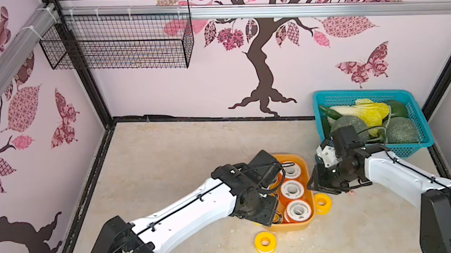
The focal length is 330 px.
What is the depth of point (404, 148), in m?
1.055
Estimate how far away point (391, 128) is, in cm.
105.6
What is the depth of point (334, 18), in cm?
100.3
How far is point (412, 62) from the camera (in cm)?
111.0
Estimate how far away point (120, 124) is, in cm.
122.6
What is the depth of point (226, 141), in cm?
117.9
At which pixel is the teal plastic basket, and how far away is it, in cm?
(331, 99), 119.3 cm
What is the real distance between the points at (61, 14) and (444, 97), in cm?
123.8
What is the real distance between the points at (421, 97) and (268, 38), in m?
0.607
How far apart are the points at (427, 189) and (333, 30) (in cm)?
65.0
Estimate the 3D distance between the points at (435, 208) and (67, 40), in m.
1.026
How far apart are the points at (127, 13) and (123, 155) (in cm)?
45.8
